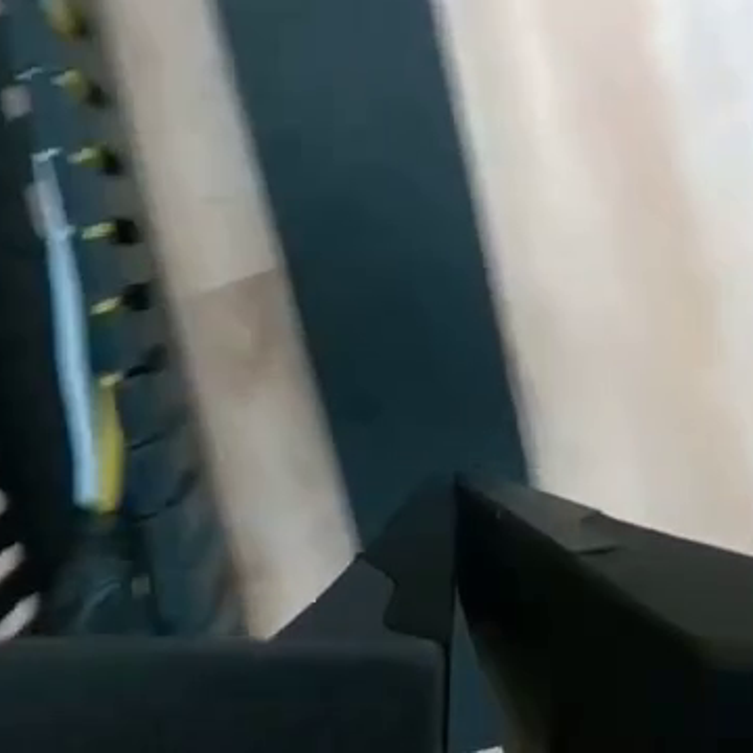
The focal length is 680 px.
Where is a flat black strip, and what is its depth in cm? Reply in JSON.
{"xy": [364, 272], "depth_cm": 17.3}
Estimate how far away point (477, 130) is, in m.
0.168
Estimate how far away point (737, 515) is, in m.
0.192
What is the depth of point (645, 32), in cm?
16.5
